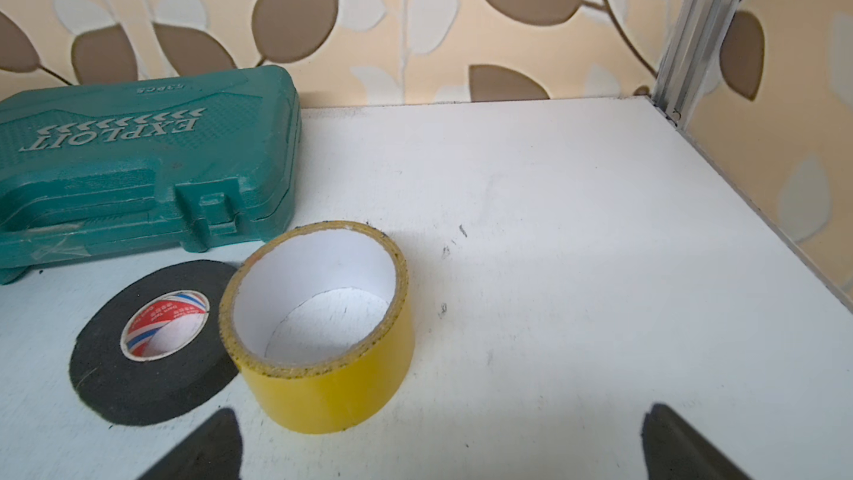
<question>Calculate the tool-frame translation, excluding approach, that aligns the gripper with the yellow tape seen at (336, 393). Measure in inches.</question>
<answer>left by 1.7; down by 2.4</answer>
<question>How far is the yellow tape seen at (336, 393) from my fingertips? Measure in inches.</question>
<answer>3.8</answer>
